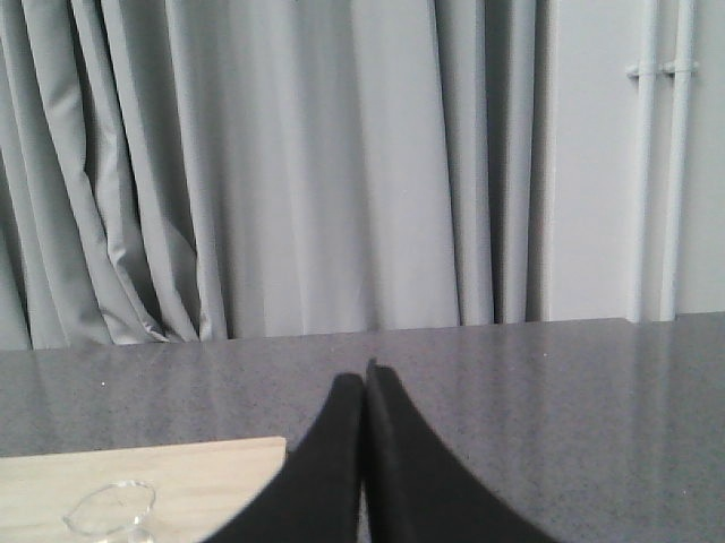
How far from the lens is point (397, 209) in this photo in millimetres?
801

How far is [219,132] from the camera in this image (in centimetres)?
78.9

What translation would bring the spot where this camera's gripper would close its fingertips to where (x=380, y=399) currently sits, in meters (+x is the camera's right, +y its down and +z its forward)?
(0.002, -0.007, -0.020)

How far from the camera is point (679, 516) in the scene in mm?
413

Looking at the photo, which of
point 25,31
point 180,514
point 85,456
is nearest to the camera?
point 180,514

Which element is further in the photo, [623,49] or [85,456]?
[623,49]

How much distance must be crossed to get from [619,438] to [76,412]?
1.861 ft

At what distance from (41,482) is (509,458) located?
0.40 metres

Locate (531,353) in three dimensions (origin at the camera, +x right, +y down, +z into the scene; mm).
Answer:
(215, 122, 721)

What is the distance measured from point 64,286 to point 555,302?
716 mm

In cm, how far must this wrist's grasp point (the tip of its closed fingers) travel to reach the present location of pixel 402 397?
2.0

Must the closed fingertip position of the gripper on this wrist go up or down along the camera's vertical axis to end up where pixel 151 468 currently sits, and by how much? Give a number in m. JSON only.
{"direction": "down", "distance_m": 0.147}

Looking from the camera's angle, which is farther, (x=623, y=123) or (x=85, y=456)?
(x=623, y=123)

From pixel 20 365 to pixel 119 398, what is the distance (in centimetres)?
21.8

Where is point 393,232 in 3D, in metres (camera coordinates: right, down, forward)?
(0.040, -0.039, 0.811)

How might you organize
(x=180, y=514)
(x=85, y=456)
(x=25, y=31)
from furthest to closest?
(x=25, y=31) > (x=85, y=456) > (x=180, y=514)

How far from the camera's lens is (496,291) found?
0.84m

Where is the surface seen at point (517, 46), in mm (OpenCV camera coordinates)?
(200, -281, 740)

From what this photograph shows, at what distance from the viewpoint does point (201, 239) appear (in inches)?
31.26

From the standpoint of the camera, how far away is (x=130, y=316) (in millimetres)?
821

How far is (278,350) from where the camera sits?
77.7 centimetres

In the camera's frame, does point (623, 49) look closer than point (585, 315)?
Yes

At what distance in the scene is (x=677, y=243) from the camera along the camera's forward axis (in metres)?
0.79

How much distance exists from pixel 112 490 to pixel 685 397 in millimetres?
558

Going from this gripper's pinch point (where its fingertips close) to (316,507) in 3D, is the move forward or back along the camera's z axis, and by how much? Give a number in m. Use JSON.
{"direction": "back", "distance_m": 0.049}

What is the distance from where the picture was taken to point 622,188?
2.547 ft

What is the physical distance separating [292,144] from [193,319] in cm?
30.3
